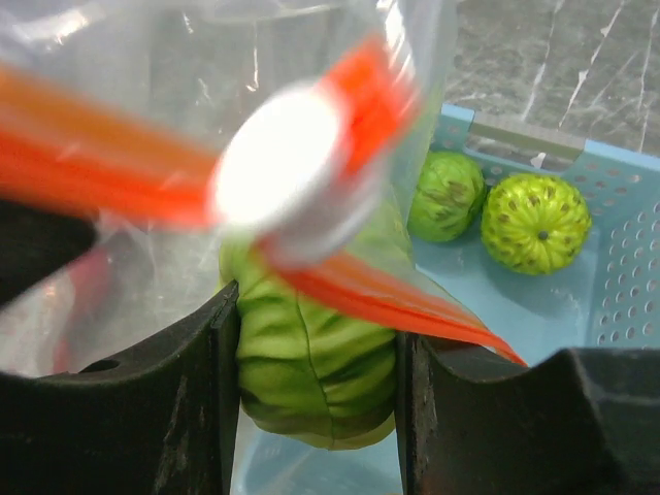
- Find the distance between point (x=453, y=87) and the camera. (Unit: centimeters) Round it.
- ~41 centimeters.
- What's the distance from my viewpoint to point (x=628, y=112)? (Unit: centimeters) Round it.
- ~39 centimeters.
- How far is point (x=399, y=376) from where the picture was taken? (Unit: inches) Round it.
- ~5 inches.
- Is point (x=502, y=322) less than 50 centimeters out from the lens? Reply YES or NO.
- YES.
